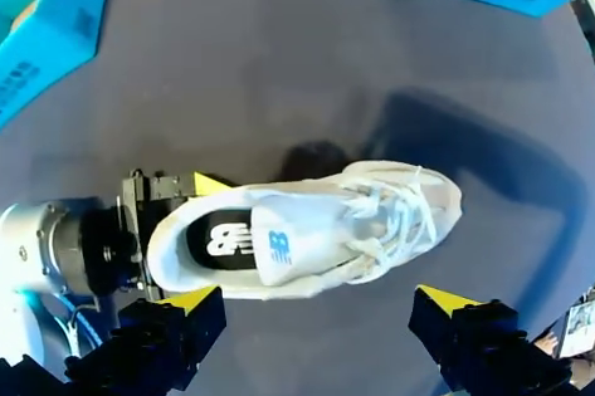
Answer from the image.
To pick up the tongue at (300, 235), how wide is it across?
2.9 inches
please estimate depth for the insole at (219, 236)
8.9 inches
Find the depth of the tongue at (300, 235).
7.3 inches
